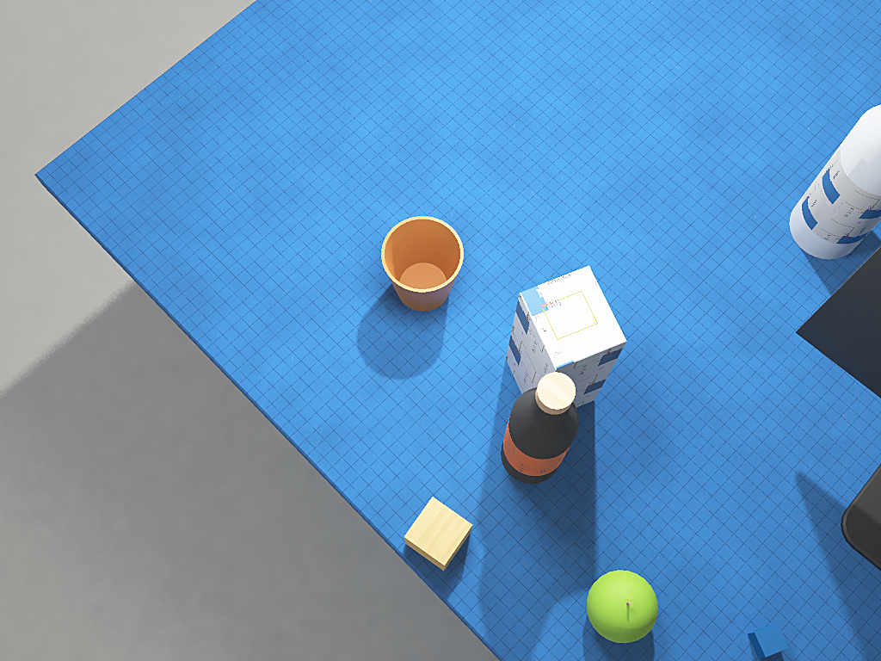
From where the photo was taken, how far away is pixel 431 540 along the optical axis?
97.3 cm

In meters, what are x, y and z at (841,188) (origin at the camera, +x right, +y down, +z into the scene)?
(0.380, -0.134, 0.999)

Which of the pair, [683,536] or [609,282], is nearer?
[683,536]

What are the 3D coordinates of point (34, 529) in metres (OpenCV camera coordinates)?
(-0.655, 0.322, 1.702)

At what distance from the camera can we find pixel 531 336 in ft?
3.025

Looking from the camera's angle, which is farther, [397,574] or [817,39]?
[397,574]

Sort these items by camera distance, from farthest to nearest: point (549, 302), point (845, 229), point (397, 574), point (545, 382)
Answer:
point (397, 574)
point (845, 229)
point (549, 302)
point (545, 382)

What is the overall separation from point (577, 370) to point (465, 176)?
1.055ft

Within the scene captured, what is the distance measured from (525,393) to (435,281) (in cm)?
22.8

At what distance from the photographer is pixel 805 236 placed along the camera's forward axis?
3.607 ft

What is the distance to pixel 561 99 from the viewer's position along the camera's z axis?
1178 millimetres

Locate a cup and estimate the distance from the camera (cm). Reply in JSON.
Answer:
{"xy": [422, 261], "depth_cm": 110.5}

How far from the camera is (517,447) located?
929 millimetres

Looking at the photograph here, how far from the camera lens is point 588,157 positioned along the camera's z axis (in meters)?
1.154

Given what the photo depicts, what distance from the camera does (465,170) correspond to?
1148 mm

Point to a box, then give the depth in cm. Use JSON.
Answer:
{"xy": [564, 335], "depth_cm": 88.8}

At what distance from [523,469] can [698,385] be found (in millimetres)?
217

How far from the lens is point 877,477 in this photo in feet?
3.381

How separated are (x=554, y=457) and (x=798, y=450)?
0.929ft
